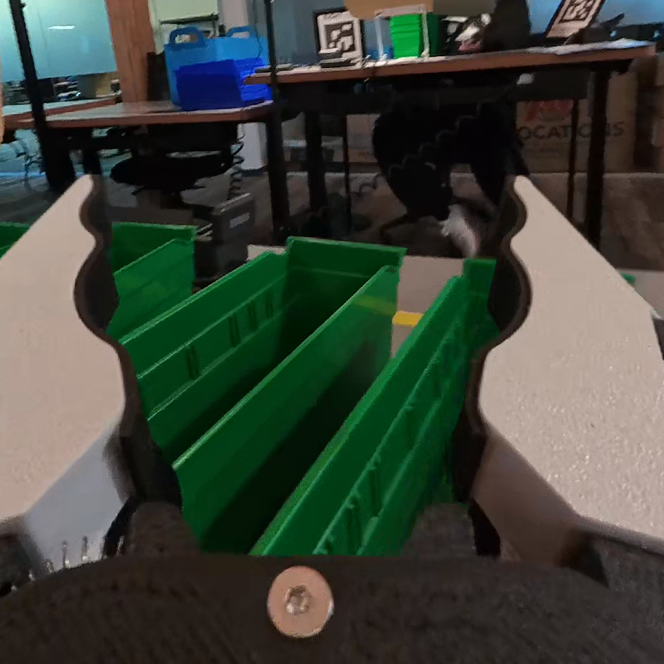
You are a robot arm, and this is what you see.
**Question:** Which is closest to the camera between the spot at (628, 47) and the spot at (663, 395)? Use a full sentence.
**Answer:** For the spot at (628, 47) versus the spot at (663, 395), closer to the camera is the spot at (663, 395).

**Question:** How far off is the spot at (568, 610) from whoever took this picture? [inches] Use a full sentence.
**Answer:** Along the camera's viewing axis, the spot at (568, 610) is 2.2 in out.

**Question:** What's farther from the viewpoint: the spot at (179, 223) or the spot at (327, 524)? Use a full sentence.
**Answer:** Comparing the spot at (327, 524) and the spot at (179, 223), the more distant object is the spot at (179, 223).

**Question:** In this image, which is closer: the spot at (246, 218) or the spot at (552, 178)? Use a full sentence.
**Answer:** Comparing how far the spot at (246, 218) and the spot at (552, 178) are from the camera, the nearer is the spot at (246, 218).

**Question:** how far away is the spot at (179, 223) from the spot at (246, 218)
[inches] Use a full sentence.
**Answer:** The segment joining the spot at (246, 218) and the spot at (179, 223) has a length of 4.8 in.

